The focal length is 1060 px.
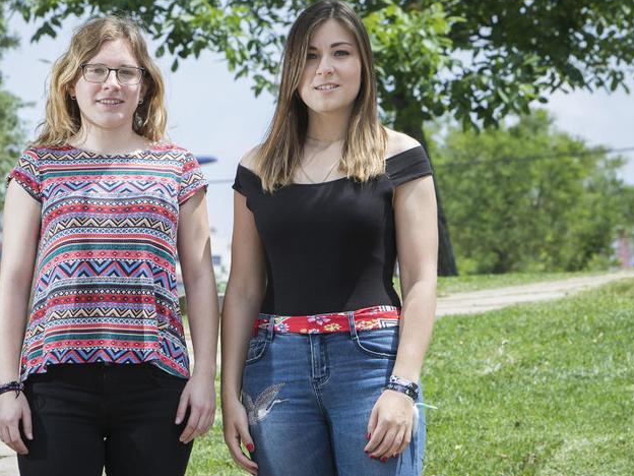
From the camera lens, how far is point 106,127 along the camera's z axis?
2.96 metres

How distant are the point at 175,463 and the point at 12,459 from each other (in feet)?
12.6

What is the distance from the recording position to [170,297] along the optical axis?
286 centimetres

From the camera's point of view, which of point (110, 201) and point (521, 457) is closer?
point (110, 201)

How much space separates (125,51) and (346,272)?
901 mm

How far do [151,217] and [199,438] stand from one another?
4.25m

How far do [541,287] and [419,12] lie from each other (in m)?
4.27

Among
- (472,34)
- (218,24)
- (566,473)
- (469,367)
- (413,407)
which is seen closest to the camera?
(413,407)

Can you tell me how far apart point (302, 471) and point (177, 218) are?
0.76 metres

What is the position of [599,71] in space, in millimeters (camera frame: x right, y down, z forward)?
(4417, -2597, 16731)

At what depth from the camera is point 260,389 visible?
2824mm

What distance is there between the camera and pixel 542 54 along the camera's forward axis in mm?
15944

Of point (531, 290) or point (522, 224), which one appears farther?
point (522, 224)

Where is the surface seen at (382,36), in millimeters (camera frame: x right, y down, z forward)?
(777, -2397, 12598)

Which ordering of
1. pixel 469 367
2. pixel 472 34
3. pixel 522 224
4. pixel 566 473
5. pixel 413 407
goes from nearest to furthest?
pixel 413 407
pixel 566 473
pixel 469 367
pixel 472 34
pixel 522 224

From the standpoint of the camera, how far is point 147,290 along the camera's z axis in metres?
2.81

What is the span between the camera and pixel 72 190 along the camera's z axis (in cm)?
282

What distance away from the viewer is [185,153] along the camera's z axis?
9.88ft

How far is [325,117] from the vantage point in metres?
2.98

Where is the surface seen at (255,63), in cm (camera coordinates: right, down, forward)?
(-87, -246, 1490)

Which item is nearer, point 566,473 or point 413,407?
point 413,407

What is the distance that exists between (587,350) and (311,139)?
6420 millimetres

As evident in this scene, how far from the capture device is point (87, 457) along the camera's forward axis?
276cm
